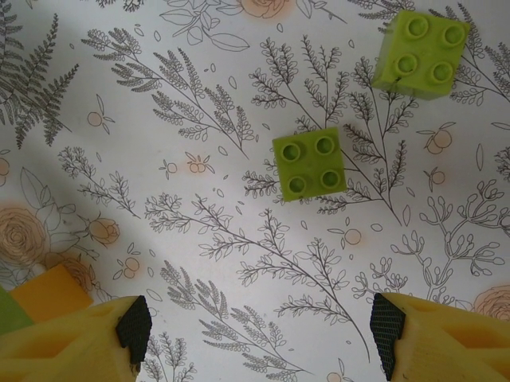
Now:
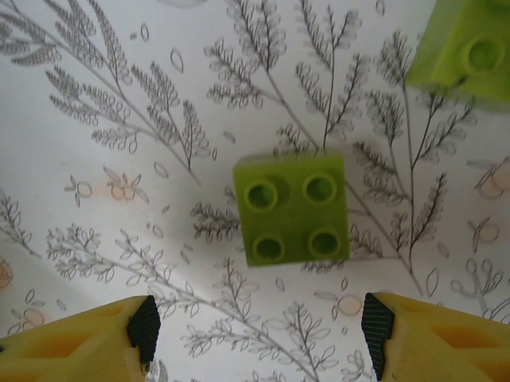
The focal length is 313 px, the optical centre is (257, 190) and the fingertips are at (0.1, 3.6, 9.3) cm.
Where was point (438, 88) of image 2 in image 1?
[392, 88]
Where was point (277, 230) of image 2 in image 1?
[301, 174]
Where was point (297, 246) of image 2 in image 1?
[314, 183]
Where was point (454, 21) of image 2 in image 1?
[389, 48]
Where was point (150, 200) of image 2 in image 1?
[215, 172]
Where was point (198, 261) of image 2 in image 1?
[248, 212]
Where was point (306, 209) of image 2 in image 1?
[318, 159]
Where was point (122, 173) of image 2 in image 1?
[197, 154]
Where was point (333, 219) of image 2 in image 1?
[334, 164]
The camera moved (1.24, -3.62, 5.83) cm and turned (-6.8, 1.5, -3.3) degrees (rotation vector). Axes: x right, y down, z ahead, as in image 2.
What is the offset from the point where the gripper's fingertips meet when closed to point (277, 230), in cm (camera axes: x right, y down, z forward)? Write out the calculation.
In image 1: (301, 174)
Lens distortion: small
Without the rotation = (301, 174) rotated by (6.8, -1.5, 3.3) degrees = (295, 139)
Parallax in y = 139 - 230 = -91 px
Pixels from centre = 139 - 190 = -51 px
Depth = (focal length · move down - pixels from centre · move ahead) / parallax = (313 · (-3.62) - (-51) · 5.83) / (-91) = (-1133.06 - (-297.33)) / (-91) = -835.73 / (-91) = 9.2 cm
Right of the camera = (x - centre x) · depth / focal length = (277 - 257) · 9.2 / 313 = 0.6 cm
Down from the camera = (y - centre y) · depth / focal length = (230 - 190) · 9.2 / 313 = 1.2 cm
From the fingertips = (right, down, depth) - fingertips = (0.6, 1.2, 9.2) - (0.1, 3.6, 9.3) = (0.5, -2.4, -0.1) cm
Between the fingers? no
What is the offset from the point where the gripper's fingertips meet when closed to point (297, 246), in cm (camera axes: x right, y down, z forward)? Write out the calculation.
In image 1: (314, 183)
Lens distortion: small
Without the rotation = (314, 183) rotated by (6.8, -1.5, 3.3) degrees = (307, 149)
Parallax in y = 149 - 246 = -97 px
Pixels from centre = 149 - 190 = -41 px
Depth = (focal length · move down - pixels from centre · move ahead) / parallax = (313 · (-3.62) - (-41) · 5.83) / (-97) = (-1133.06 - (-239.03)) / (-97) = -894.03 / (-97) = 9.2 cm
Right of the camera = (x - centre x) · depth / focal length = (297 - 257) · 9.2 / 313 = 1.2 cm
Down from the camera = (y - centre y) · depth / focal length = (246 - 190) · 9.2 / 313 = 1.6 cm
From the fingertips = (right, down, depth) - fingertips = (1.2, 1.6, 9.2) - (0.1, 3.6, 9.3) = (1.1, -2.0, -0.1) cm
Between the fingers? maybe
